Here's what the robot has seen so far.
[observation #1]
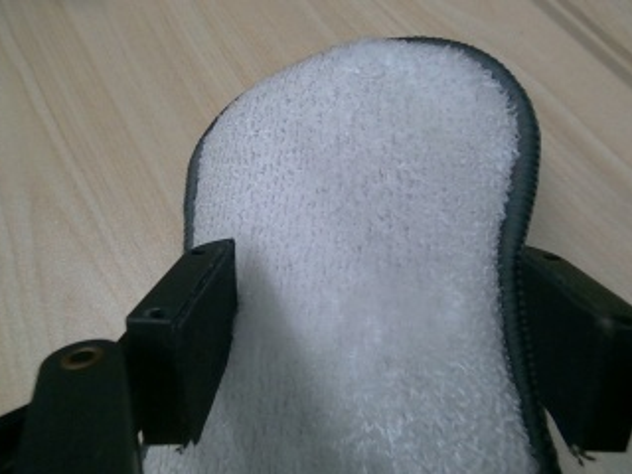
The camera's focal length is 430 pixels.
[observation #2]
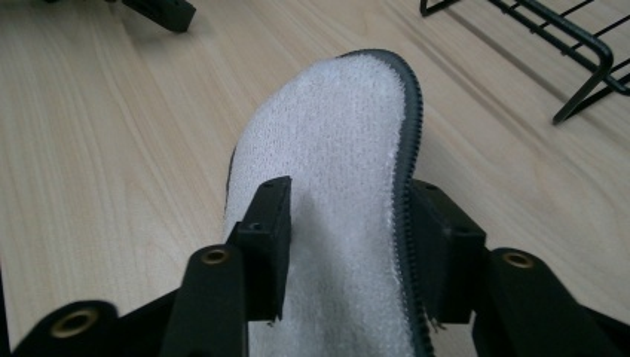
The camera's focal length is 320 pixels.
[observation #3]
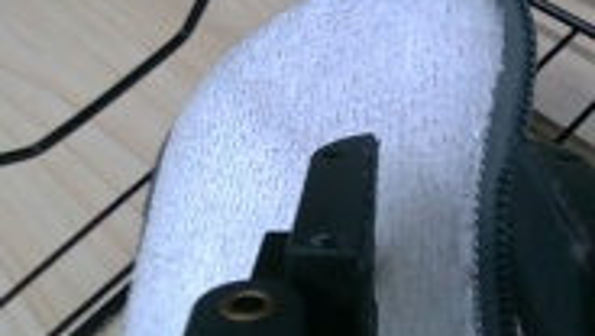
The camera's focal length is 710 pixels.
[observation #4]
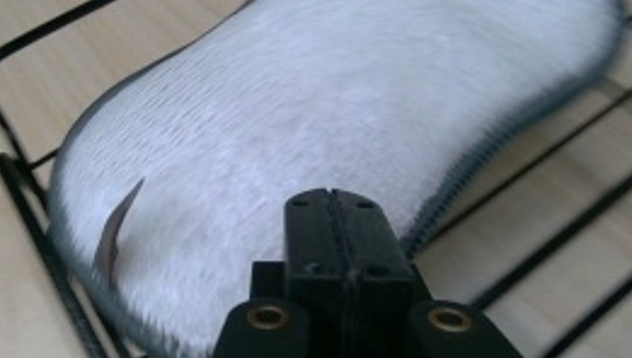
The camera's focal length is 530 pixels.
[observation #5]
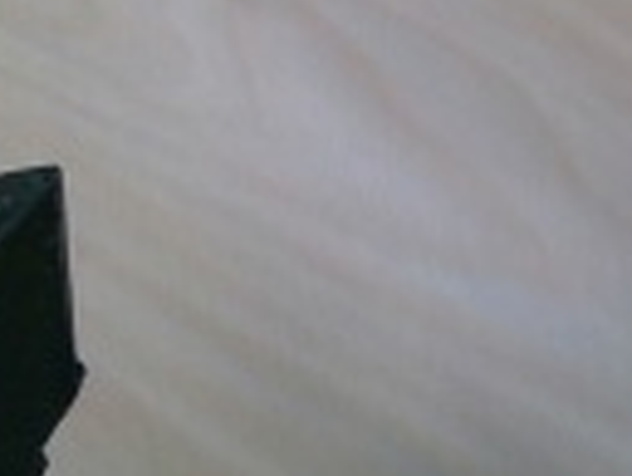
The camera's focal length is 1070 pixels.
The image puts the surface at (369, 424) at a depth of 16 cm.
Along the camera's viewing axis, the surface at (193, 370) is 16 cm out.
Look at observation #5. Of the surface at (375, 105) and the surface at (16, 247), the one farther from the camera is the surface at (375, 105).
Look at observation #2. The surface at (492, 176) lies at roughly 15 cm from the camera.
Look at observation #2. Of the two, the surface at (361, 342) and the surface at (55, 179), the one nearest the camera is the surface at (361, 342).
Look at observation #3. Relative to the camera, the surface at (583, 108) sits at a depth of 19 cm.
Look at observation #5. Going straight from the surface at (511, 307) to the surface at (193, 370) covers 5 cm.
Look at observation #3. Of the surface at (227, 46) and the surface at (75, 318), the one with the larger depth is the surface at (227, 46).
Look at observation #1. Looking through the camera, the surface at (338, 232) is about 10 cm away.
